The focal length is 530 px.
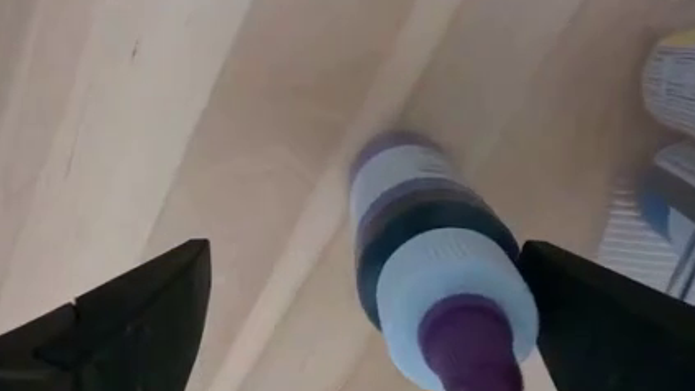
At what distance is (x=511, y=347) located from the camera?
8.6 centimetres

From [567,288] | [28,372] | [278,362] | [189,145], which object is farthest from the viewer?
[278,362]

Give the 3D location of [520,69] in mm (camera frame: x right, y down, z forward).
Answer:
(55, -40, 171)

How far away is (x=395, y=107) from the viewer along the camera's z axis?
0.177 m

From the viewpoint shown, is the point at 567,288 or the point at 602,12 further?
the point at 602,12

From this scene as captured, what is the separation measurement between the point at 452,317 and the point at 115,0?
0.500 feet

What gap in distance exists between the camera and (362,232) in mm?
125

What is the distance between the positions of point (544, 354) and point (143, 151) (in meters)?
0.146

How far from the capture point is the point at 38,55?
178 millimetres

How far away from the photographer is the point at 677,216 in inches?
6.45

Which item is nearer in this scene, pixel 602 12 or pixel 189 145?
pixel 602 12

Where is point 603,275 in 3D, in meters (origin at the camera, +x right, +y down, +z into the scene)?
(0.042, 0.013, 0.090)

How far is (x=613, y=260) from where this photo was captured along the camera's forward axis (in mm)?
189

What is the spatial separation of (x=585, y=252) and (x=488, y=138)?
53mm

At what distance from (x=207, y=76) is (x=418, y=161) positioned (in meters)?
0.078

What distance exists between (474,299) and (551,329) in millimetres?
17

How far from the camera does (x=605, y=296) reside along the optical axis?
0.268ft

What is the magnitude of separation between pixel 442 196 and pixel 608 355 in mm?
47

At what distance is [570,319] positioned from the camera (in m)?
0.091

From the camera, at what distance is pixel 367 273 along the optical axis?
0.110m

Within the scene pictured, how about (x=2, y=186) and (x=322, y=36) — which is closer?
(x=322, y=36)

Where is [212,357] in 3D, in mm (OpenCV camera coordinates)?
(-54, 64, 211)

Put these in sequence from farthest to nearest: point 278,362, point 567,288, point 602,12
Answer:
1. point 278,362
2. point 602,12
3. point 567,288
